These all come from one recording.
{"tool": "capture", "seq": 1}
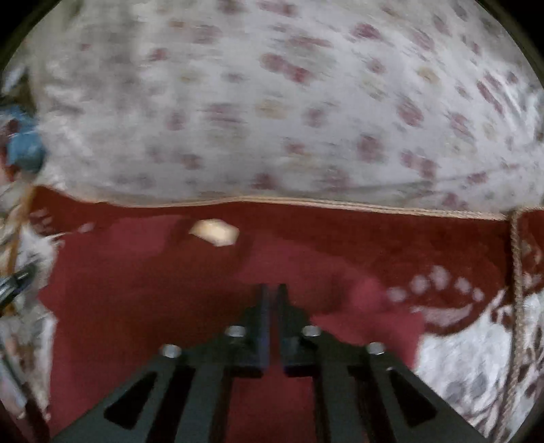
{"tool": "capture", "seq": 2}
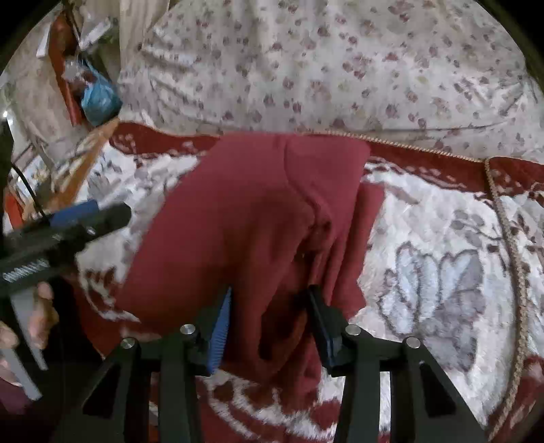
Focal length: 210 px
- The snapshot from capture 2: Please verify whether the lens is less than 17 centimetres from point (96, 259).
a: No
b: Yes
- a
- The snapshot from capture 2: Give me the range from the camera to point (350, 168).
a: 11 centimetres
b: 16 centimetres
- b
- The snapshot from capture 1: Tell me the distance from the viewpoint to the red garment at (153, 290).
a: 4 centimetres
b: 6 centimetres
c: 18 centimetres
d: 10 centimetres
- c
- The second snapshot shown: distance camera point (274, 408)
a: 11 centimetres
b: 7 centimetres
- a
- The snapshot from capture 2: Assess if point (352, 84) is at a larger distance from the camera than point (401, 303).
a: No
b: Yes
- b
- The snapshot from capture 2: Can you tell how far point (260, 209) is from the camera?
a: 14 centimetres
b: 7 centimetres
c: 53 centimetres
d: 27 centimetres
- a
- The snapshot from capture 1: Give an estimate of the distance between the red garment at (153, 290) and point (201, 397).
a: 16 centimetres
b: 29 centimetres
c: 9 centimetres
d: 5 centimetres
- a
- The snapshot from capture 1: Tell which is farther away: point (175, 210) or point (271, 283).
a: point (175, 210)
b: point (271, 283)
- a
